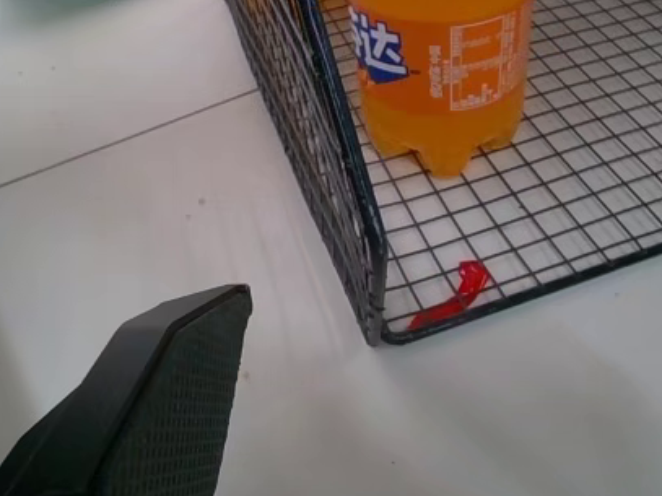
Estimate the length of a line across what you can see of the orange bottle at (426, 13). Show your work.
Actual size ≈ 5.8 cm
Endpoints: (350, 13), (531, 13)
Size in the image = 531 − 350 = 181 px
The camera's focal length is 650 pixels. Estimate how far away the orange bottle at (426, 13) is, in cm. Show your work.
Distance = focal length × actual size / size in the image = 650 × 5.8 / 181 = 20.8 cm
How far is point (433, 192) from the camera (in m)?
0.244
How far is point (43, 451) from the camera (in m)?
0.060
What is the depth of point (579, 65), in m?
0.292
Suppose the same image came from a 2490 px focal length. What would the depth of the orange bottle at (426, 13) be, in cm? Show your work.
Distance = focal length × actual size / size in the image = 2490 × 5.8 / 181 = 79.8 cm
